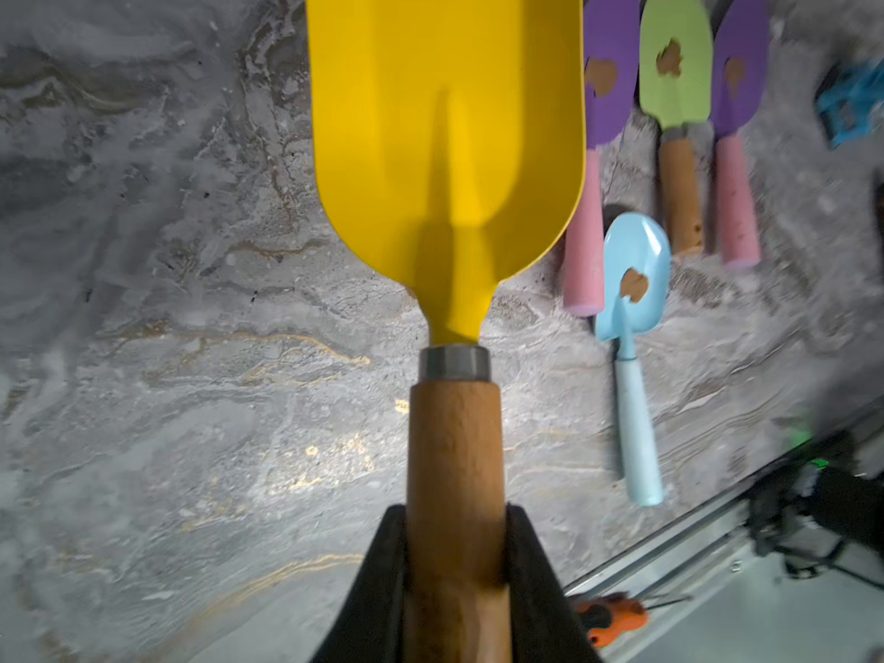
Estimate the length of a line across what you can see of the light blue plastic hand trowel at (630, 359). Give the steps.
True size: about 19.6 cm
Edges: (627, 489), (635, 213)
Apparent size = sqrt((635 - 627)^2 + (489 - 213)^2) = 276 px
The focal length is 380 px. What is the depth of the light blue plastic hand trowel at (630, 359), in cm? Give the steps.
Depth = focal length * true size / apparent size = 380 * 19.6 / 276 = 27.0 cm
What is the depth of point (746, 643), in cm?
40.6
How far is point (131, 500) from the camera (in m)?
0.17
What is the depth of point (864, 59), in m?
0.42
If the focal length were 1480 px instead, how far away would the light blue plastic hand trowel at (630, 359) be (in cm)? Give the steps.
Depth = focal length * true size / apparent size = 1480 * 19.6 / 276 = 105.1 cm
